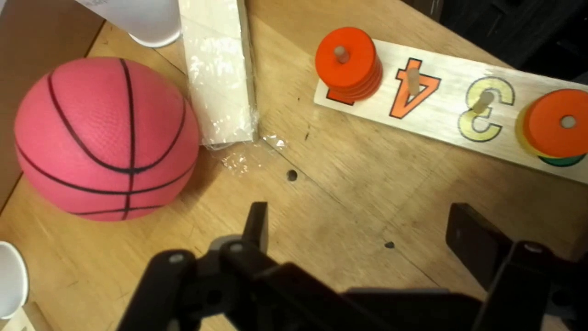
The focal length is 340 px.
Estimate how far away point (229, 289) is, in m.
0.11
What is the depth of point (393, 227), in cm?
24.3
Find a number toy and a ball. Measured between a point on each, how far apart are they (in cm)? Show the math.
Number toy: at (445, 110), depth ~ 21.9 cm
Ball: at (107, 138), depth ~ 19.9 cm
Gap across the image ~ 20.9 cm
Depth gap = 21.9 - 19.9 = 2.0 cm
Straight-line distance = sqrt(gap across the image**2 + depth gap**2) = sqrt(20.9**2 + 2.0**2) = 21.0 cm
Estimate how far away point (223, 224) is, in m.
0.29
